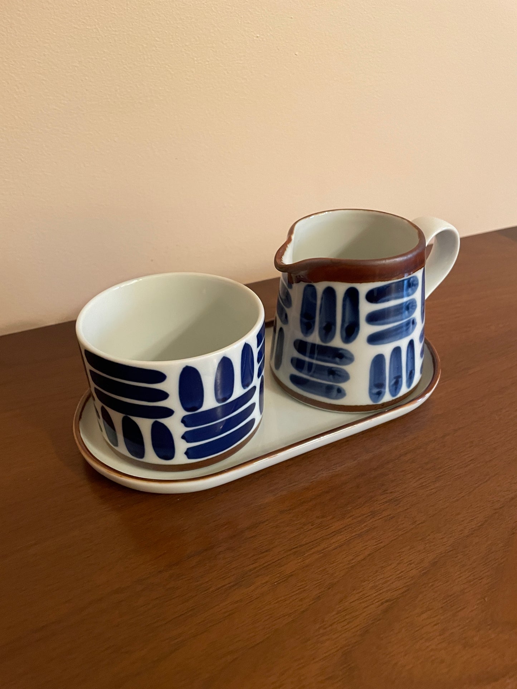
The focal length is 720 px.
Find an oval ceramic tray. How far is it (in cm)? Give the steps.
Position in the image: (264, 446)
Opposite edges: (96, 468), (432, 390)
Size in pixels = sqrt((432 - 96)^2 + (468 - 390)^2) = 345 px
True size ≈ 17.5 cm
Depth = focal length * true size / size in pixels = 720 * 17.5 / 345 = 36.5 cm
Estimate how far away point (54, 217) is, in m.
0.445
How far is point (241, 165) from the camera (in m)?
0.488
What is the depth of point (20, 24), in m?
0.387
